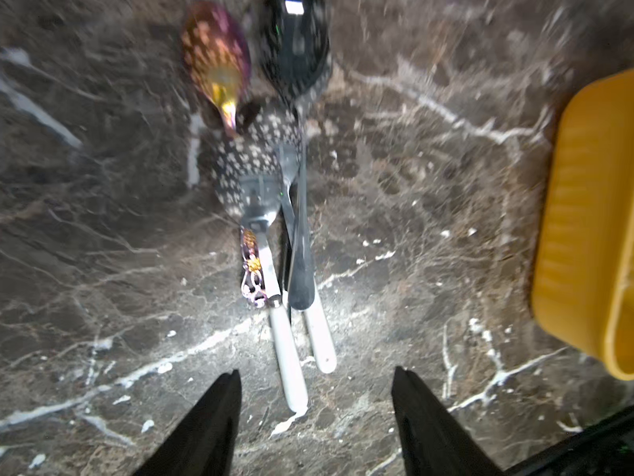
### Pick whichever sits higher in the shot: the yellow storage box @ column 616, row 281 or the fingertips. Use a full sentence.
In the shot, the yellow storage box @ column 616, row 281 appears higher than the fingertips.

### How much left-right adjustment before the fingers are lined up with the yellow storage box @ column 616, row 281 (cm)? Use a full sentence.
The lateral move that lines the hand up with the yellow storage box @ column 616, row 281 is 22.4 cm to the right.

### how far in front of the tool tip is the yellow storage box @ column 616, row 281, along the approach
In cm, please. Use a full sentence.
Moving straight along its axis, the tool tip reaches the level of the yellow storage box @ column 616, row 281 after 9.7 cm.

